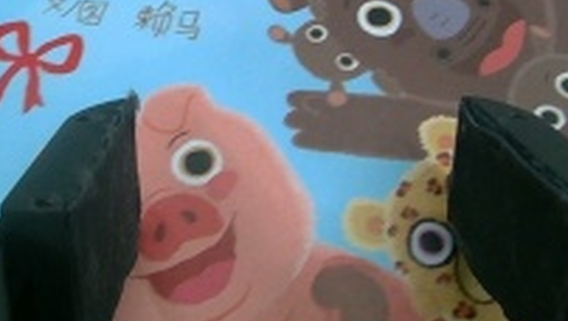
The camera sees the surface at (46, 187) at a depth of 6.9 cm.
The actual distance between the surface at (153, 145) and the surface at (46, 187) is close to 4.9 cm.
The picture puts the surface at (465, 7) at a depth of 13.2 cm.
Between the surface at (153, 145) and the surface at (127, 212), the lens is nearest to the surface at (127, 212).
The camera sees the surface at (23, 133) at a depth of 11.9 cm.
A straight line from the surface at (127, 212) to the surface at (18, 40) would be 6.3 cm long.
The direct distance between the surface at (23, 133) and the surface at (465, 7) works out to 9.6 cm.
